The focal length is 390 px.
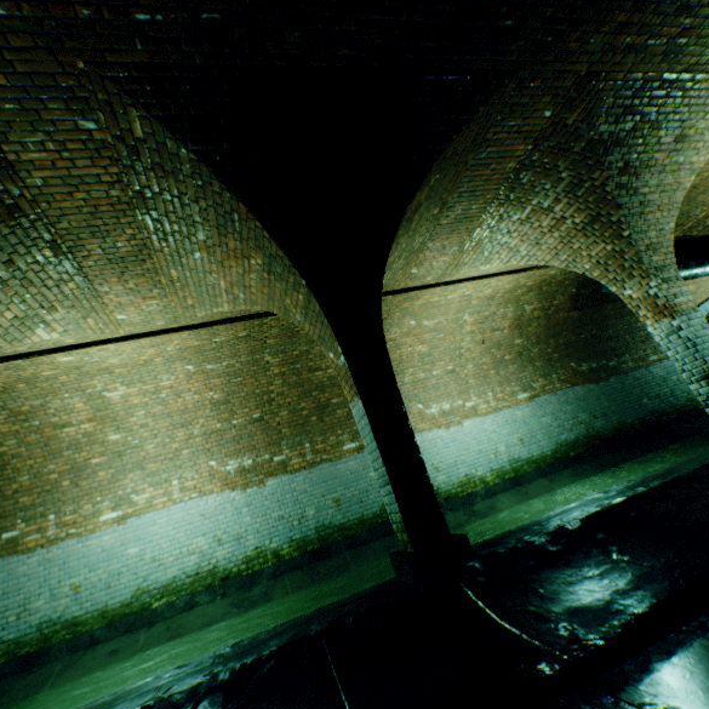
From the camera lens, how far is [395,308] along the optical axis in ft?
27.3

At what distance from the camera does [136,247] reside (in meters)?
4.66

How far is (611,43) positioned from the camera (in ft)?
13.5

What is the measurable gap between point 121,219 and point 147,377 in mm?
3976

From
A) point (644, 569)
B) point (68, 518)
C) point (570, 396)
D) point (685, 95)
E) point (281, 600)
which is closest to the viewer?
point (644, 569)

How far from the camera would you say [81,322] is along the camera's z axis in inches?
214

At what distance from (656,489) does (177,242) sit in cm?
609

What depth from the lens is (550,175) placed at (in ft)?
18.8

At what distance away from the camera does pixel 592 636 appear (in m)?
2.39

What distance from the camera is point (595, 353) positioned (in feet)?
38.3

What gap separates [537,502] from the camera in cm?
829

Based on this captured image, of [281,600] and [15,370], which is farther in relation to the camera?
[281,600]

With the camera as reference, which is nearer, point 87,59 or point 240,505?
point 87,59

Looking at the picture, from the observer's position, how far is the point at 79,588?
6866mm

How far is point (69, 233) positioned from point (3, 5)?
2172mm

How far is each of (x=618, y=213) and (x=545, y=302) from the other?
16.6 feet

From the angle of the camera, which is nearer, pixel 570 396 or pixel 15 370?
pixel 15 370

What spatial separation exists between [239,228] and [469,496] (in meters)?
7.75

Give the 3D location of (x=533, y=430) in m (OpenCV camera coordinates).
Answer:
(4.67, 1.99, 10.23)

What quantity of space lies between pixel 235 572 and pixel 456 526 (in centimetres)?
453

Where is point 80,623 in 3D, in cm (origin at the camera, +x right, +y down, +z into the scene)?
(-482, 472, 668)

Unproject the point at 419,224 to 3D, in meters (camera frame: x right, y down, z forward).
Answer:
(0.98, -1.96, 5.89)

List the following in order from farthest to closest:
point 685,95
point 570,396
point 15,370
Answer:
point 570,396
point 15,370
point 685,95
